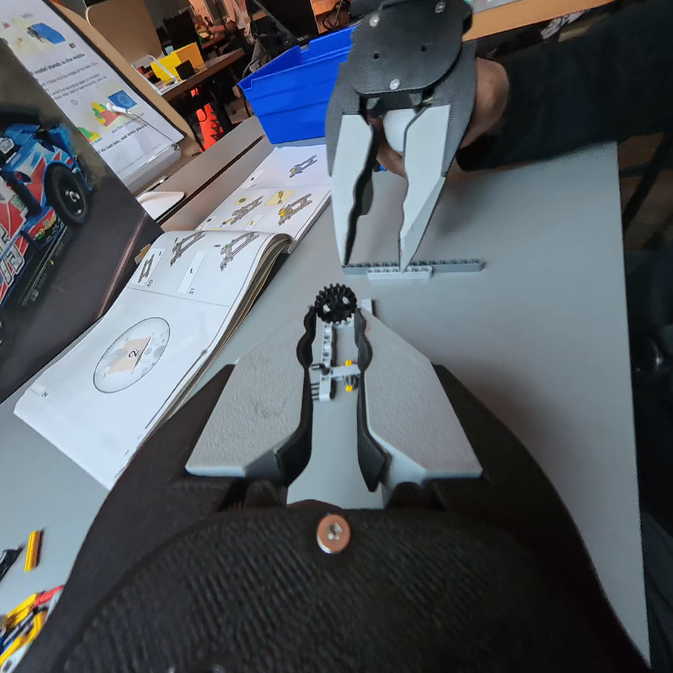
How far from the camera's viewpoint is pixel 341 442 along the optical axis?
0.572 feet

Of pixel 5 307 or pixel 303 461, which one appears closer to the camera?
pixel 303 461

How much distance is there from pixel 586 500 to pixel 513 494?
0.365 ft

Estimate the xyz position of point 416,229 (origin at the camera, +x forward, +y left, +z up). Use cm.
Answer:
(19.4, -5.5, 7.3)

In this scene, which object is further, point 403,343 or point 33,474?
point 33,474

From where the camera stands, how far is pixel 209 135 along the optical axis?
1.976 metres

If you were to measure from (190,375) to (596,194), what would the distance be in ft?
1.227

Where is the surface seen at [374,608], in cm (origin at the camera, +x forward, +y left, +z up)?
(4.2, -0.6, -4.0)

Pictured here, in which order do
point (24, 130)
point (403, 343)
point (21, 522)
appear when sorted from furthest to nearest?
point (24, 130) > point (21, 522) > point (403, 343)

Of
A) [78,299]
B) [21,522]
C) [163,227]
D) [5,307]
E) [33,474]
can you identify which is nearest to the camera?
[21,522]

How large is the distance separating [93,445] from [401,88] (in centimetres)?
34.1

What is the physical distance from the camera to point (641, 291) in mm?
204

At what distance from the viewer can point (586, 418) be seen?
0.147 m

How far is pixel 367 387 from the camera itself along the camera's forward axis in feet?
0.280

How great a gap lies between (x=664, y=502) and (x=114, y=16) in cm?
234.3

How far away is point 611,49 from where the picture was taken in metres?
0.227

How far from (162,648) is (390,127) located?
0.887 feet

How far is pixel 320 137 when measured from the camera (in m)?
0.514

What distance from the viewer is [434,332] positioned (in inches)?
7.99

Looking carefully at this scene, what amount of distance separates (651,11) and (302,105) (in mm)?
421

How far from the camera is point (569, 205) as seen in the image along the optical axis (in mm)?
242

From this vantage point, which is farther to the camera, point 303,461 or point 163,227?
point 163,227

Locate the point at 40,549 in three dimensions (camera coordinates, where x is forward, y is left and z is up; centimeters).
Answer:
(18.5, 19.3, -14.0)
